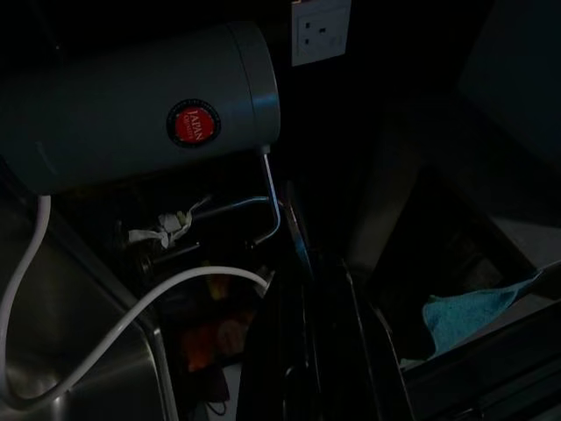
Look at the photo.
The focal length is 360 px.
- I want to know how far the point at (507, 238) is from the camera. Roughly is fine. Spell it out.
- Four hundred seventy-four millimetres
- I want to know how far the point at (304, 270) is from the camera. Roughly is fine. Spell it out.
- Eighty-nine millimetres
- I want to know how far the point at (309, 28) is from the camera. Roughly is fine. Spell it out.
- Four hundred sixty millimetres
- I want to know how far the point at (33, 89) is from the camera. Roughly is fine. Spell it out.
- Two hundred seventy-three millimetres
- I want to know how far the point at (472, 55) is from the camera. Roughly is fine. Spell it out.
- Five hundred ninety-seven millimetres
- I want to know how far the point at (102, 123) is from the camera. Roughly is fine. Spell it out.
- Two hundred ninety-two millimetres
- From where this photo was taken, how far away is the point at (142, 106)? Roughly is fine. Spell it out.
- Two hundred ninety-two millimetres
